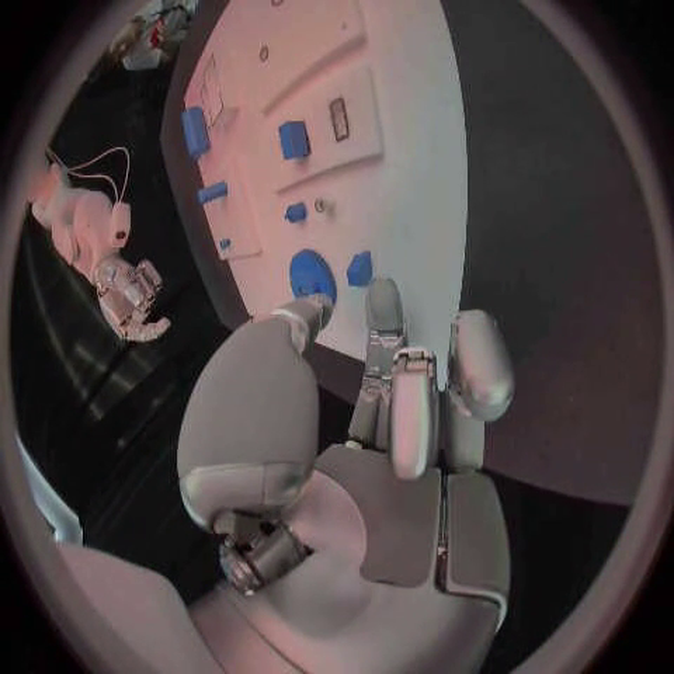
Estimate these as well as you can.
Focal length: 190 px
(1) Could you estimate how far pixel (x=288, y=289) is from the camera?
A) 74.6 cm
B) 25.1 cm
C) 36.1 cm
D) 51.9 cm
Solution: B)
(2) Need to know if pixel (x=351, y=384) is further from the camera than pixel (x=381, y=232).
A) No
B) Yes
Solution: B)
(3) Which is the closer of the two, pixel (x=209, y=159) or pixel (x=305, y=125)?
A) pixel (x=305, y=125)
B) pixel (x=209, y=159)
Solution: A)
